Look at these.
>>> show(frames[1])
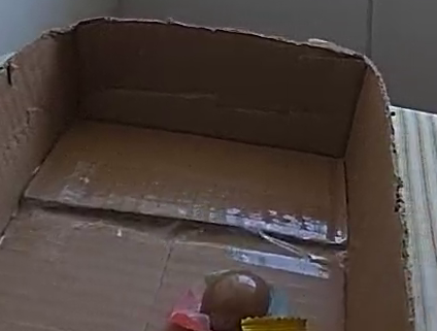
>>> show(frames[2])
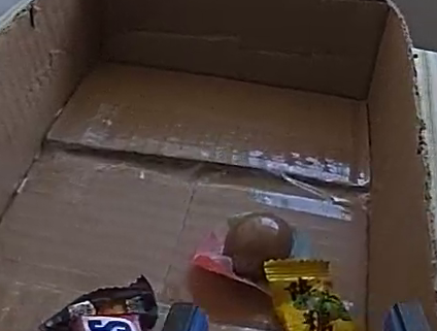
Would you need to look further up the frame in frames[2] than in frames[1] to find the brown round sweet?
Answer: Yes
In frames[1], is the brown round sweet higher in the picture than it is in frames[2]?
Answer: No
